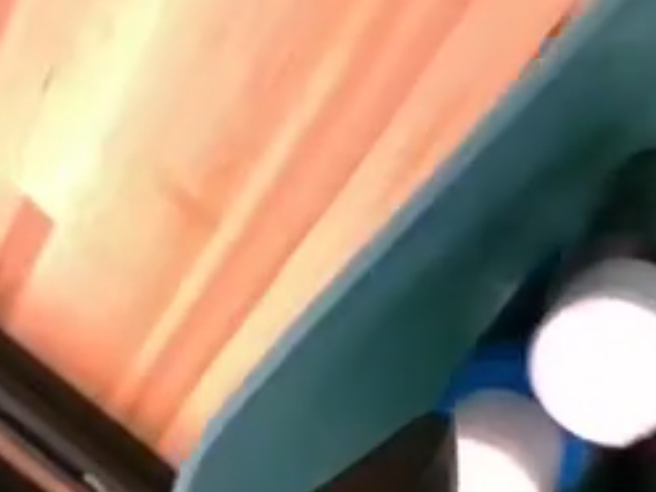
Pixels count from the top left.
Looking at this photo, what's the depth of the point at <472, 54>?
about 22.4 centimetres
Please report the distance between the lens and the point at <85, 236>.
about 30.3 centimetres
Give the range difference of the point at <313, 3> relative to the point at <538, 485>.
about 9.3 centimetres
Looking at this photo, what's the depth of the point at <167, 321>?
about 30.1 centimetres
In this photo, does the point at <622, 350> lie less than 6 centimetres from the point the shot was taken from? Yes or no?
no
